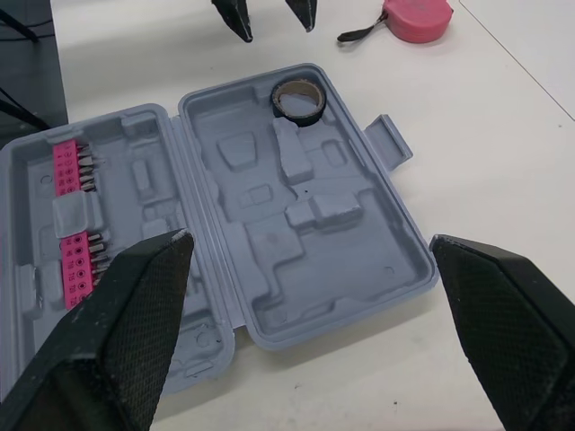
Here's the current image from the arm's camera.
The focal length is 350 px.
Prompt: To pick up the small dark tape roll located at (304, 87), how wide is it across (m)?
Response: Roughly 0.044 m.

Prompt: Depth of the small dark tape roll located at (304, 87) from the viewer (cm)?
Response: Its depth is about 28.2 cm.

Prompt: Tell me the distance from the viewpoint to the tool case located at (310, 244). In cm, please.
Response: Close to 22.9 cm.

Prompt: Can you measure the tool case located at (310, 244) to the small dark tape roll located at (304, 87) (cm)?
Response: It's about 13.3 cm.

